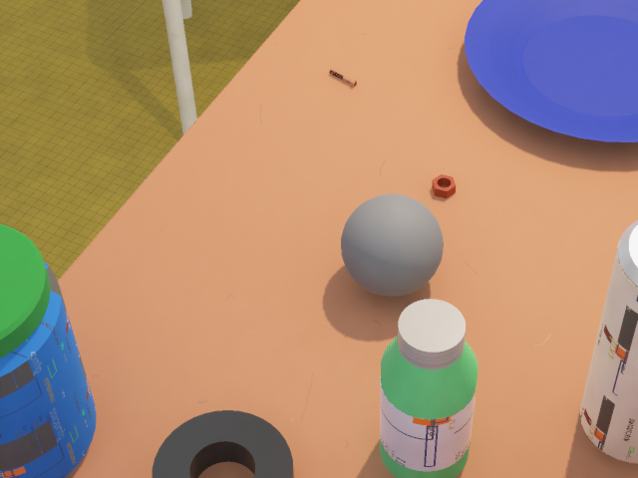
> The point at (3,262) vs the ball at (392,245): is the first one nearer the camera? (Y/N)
Y
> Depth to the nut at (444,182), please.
73.0 centimetres
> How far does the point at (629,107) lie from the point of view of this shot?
76.8 centimetres
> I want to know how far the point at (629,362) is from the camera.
54.1 centimetres
